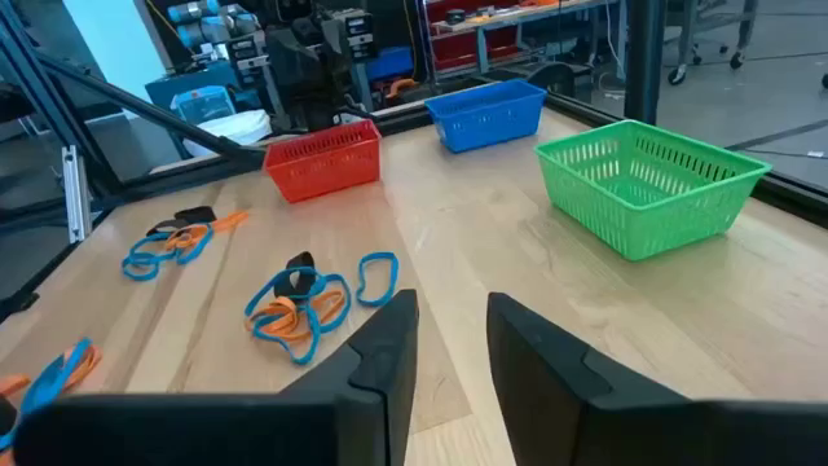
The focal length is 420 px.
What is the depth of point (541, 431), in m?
0.072
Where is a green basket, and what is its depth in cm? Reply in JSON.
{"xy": [651, 187], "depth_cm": 40.3}
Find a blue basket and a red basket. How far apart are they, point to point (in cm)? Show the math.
Blue basket: at (487, 115), depth ~ 56.5 cm
Red basket: at (324, 162), depth ~ 52.7 cm
Difference across the image ~ 22.1 cm
Depth difference = 56.5 - 52.7 = 3.8 cm
Total distance = sqrt(difference across the image**2 + depth difference**2) = sqrt(22.1**2 + 3.8**2) = 22.4 cm
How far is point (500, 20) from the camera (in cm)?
336.8
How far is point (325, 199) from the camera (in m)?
0.542
